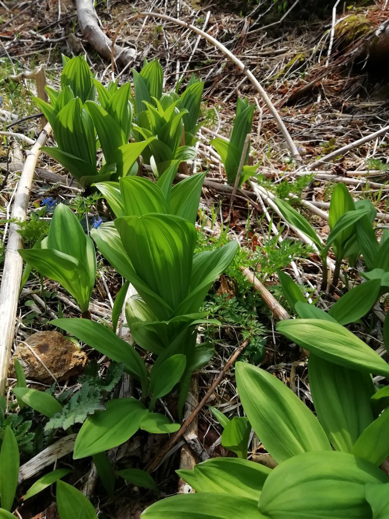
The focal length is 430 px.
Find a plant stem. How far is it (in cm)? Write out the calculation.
Position in the image: (335, 276)
Edges: (331, 293), (339, 260)
Apparent span = sqrt((339 - 331)**2 + (293 - 260)**2) = 34 px
True span ~ 6.4 cm
Depth = focal length * true span / apparent span = 430 * 6.4 / 34 = 80.9 cm
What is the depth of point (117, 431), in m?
0.526
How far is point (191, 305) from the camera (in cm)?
60.5
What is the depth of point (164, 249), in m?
0.567
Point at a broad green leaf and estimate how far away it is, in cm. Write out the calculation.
Position in the image: (277, 414)
Edges: (236, 365), (309, 450)
Apparent span = sqrt((309 - 236)**2 + (450 - 365)**2) = 112 px
True span ~ 13.1 cm
Depth = focal length * true span / apparent span = 430 * 13.1 / 112 = 50.3 cm
